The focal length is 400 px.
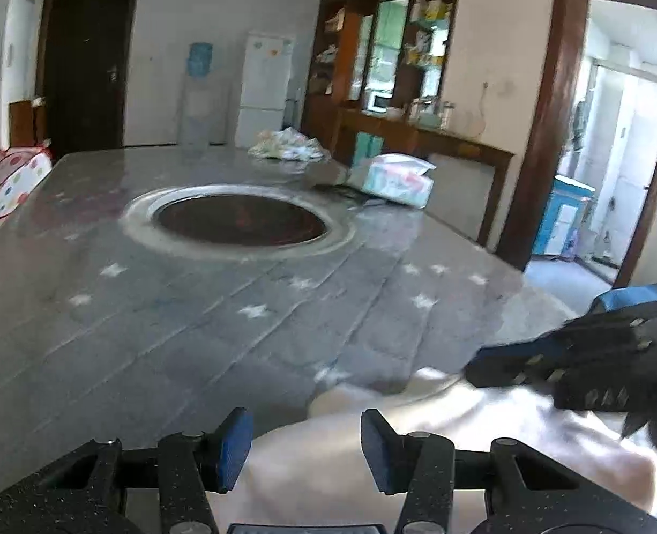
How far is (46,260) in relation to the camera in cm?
34.9

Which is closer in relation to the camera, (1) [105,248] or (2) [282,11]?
(1) [105,248]

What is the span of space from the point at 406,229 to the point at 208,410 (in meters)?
0.456

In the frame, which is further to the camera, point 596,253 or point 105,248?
point 596,253

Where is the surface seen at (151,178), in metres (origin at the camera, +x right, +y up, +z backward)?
(-0.325, 0.173, -0.680)

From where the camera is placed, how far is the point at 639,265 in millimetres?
1486

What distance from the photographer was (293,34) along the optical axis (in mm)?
4081

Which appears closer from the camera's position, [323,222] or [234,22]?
[323,222]

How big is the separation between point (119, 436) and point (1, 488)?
7.7 cm

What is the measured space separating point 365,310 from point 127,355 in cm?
20.5

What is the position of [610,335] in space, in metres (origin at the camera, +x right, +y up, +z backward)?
(0.175, -0.035, -0.199)

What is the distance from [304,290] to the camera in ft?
1.219

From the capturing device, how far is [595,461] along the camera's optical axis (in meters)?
0.173

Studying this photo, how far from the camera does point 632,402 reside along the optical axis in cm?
13.2

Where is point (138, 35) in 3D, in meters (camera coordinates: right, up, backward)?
(-1.980, 2.608, -3.449)

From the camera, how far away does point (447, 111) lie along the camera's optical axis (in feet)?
7.785

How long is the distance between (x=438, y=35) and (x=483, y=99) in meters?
1.009

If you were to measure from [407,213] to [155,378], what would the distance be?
21.92 inches

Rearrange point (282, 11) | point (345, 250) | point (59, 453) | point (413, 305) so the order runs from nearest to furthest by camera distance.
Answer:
1. point (59, 453)
2. point (413, 305)
3. point (345, 250)
4. point (282, 11)

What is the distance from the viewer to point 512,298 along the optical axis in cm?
44.9

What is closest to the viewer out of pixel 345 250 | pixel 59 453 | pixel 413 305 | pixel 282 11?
pixel 59 453

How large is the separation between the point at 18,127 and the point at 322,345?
4064 mm

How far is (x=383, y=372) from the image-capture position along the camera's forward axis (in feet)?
0.914
